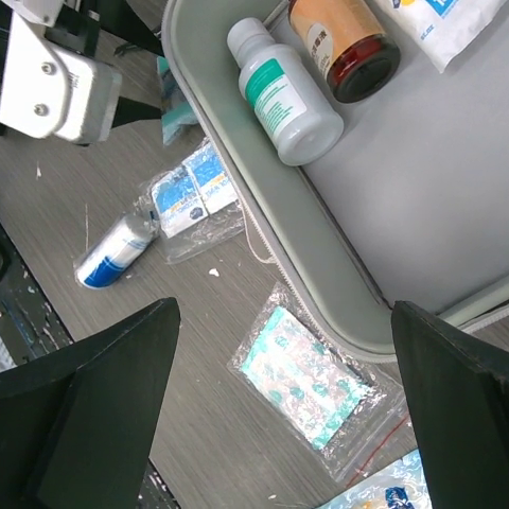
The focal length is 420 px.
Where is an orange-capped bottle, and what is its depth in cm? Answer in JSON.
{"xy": [346, 41], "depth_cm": 23.0}
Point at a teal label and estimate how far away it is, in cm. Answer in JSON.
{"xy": [273, 98], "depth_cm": 25.4}
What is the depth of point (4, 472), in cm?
6.2
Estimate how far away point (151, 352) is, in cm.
12.1
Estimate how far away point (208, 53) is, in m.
0.278
